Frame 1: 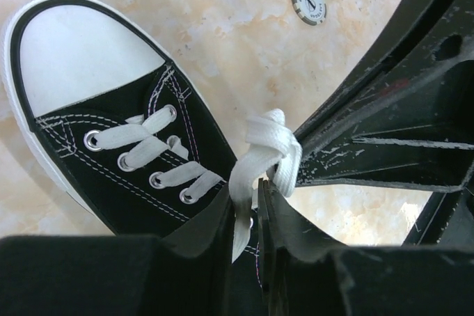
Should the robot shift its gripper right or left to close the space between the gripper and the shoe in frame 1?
left

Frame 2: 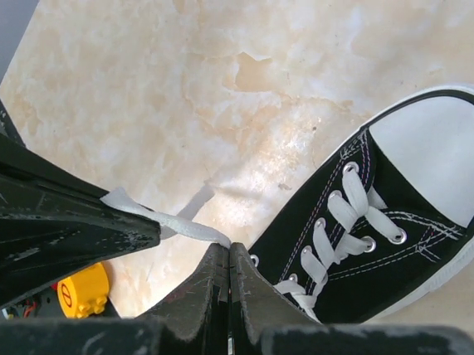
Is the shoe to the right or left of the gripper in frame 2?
right

